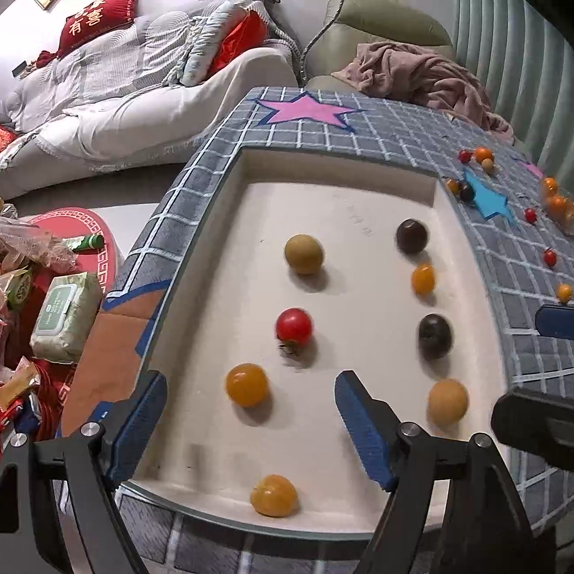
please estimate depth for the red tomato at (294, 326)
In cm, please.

14.6

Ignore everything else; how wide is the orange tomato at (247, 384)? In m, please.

0.022

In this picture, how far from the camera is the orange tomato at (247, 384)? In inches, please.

5.2

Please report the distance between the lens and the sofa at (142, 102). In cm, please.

84.9

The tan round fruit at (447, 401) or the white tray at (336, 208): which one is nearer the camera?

tan round fruit

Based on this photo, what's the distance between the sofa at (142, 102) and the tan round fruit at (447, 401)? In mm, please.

1288

